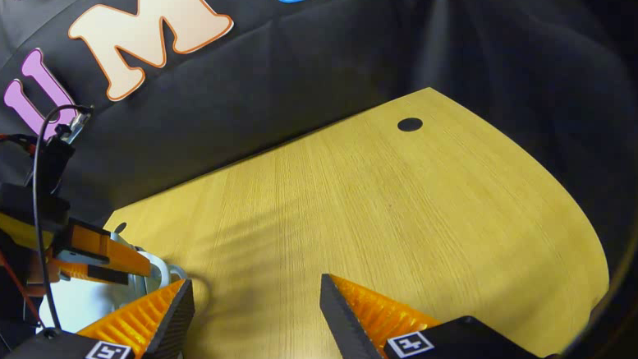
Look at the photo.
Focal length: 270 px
Does the spot at x=392, y=272 fall at a range of less than 63 cm from the camera?
=> Yes.
Along the viewing direction, how far away is the spot at x=278, y=6? Reply in plain English.
=> The range from the camera to the spot at x=278, y=6 is 49 cm.
What distance separates the spot at x=123, y=121 from the camera? Reply in plain English.
=> The picture puts the spot at x=123, y=121 at a depth of 54 cm.
camera to the spot at x=218, y=38 distance pls
Reply in plain English.
=> The spot at x=218, y=38 has a depth from the camera of 50 cm.
How distant is the spot at x=392, y=272 from the spot at x=123, y=121? Reply in plain English.
=> In the real scene, the spot at x=123, y=121 and the spot at x=392, y=272 are separated by 71 cm, point to point.
For this image, determine the depth of the spot at x=360, y=181. Reply in plain English.
=> Looking through the camera, the spot at x=360, y=181 is about 49 cm away.
